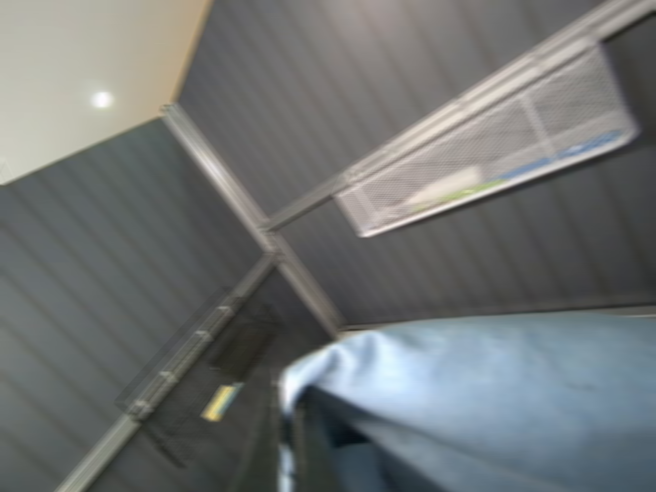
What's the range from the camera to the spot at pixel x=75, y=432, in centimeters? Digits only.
52.2
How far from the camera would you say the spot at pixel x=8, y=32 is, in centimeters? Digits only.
33.8
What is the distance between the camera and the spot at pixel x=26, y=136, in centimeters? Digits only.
48.1
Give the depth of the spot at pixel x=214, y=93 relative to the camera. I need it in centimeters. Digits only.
73.0
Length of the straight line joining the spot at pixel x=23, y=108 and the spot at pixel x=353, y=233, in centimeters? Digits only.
75.1
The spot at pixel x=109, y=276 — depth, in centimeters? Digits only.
62.3
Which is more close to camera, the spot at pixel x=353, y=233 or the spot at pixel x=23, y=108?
spot at pixel x=23, y=108
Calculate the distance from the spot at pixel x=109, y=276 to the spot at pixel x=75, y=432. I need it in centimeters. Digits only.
31.6
